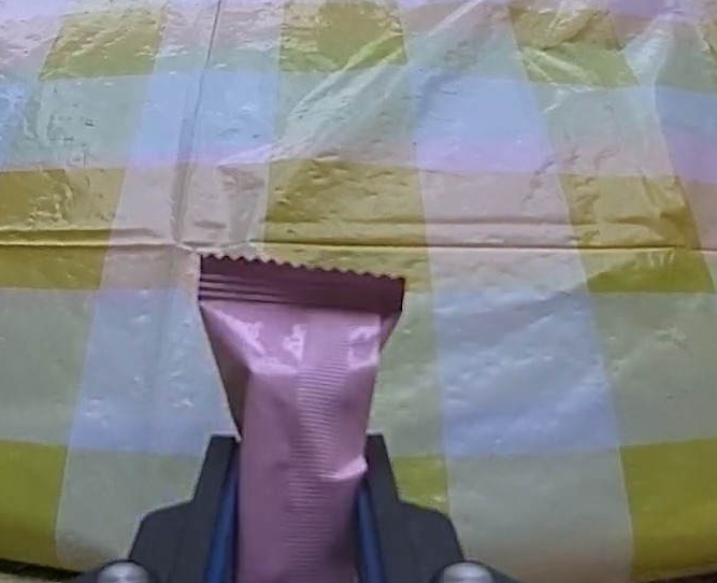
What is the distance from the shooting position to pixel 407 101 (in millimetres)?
268

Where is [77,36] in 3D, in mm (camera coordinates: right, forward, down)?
(-135, 286, -126)

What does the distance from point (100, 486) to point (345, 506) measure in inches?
4.22

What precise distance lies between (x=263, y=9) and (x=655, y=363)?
0.236 m

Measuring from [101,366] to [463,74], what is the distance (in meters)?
0.194

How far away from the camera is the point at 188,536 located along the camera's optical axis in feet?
0.288

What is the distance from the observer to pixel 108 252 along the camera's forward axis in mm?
220

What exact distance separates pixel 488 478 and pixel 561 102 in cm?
17.1

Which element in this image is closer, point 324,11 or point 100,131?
point 100,131

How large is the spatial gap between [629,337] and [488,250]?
0.193ft

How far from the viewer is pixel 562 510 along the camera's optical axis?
0.183 meters

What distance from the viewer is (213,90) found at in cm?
26.6

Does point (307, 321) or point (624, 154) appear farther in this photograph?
point (624, 154)

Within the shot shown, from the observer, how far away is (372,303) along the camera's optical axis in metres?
0.120

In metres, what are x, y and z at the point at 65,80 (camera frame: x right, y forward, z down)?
(-0.132, 0.268, -0.097)

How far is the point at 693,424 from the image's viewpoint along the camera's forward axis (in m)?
0.199

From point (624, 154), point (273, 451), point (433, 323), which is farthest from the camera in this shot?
point (624, 154)

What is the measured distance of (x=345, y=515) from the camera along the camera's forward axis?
0.102 meters

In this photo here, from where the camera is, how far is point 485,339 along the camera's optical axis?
8.35 inches

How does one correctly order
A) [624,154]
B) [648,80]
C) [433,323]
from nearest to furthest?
[433,323], [624,154], [648,80]

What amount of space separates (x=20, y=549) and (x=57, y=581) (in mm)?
15

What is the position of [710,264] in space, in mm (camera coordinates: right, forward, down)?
(139, 235, -11)

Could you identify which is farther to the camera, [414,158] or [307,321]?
[414,158]
